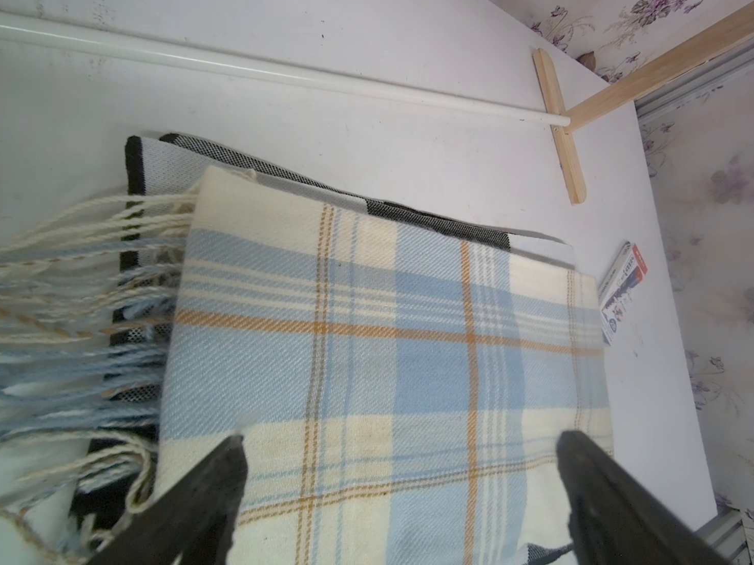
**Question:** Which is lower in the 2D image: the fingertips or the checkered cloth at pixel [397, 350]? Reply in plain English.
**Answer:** In the 2D image, the fingertips appear lower than the checkered cloth at pixel [397, 350].

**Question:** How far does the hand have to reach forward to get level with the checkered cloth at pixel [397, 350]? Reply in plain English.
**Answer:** The gripper's remaining advance to be level with the checkered cloth at pixel [397, 350] is 140 mm.

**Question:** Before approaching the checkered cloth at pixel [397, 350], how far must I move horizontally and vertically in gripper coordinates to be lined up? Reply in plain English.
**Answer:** The alignment correction needed for the checkered cloth at pixel [397, 350] in the end effector's frame is 7 mm to the left and 91 mm down.

